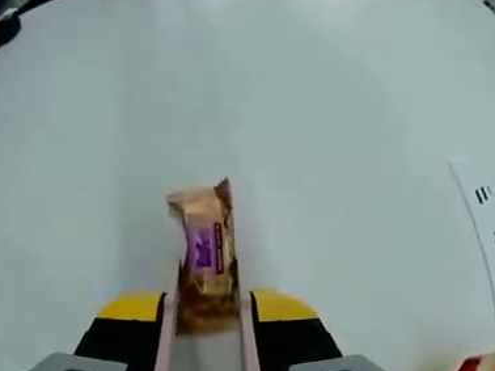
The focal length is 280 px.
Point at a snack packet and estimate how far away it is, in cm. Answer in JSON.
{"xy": [207, 306], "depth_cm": 13.1}
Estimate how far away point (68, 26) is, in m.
0.308
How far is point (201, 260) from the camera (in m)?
0.139
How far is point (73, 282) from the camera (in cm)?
15.2
